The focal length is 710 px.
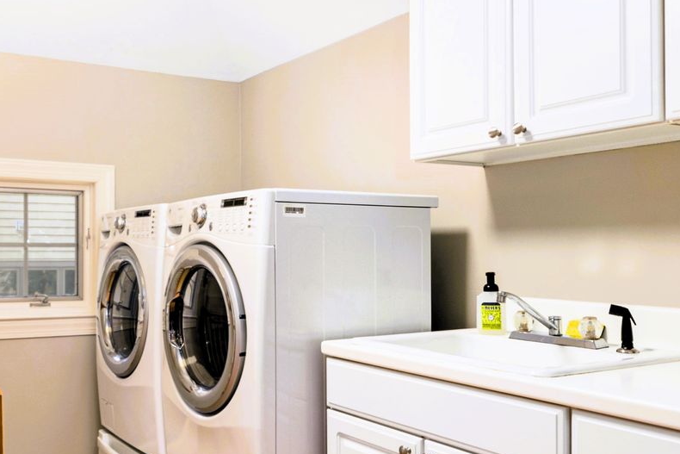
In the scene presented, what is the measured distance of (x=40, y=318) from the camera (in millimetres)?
3089

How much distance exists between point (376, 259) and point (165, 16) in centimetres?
177

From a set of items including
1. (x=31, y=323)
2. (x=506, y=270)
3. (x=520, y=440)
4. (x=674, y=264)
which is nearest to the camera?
(x=520, y=440)

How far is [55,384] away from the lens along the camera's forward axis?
311 cm

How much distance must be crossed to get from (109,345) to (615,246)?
2.01 m

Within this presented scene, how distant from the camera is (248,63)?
12.0 feet

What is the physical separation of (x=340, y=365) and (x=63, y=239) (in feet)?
5.99

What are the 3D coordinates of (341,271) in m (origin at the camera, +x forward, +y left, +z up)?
(2.24, 0.01, -0.14)

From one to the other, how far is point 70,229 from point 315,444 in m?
1.78

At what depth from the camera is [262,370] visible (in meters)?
2.06

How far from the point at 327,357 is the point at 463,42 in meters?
0.99

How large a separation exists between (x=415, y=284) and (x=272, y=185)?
1.40 meters

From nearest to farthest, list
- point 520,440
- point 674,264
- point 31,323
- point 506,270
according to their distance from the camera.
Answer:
point 520,440
point 674,264
point 506,270
point 31,323

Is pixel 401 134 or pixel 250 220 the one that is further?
pixel 401 134

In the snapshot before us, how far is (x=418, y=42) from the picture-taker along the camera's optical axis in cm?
226

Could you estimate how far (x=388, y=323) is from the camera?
2.36 m

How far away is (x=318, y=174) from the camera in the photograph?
3275 millimetres

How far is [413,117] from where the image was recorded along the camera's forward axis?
89.4 inches

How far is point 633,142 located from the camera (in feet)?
6.83

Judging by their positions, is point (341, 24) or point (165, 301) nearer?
point (165, 301)

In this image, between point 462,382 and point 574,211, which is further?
point 574,211

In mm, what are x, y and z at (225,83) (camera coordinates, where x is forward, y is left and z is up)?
(3792, 646, 772)

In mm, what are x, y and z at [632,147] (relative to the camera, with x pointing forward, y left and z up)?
(2150, -785, 217)
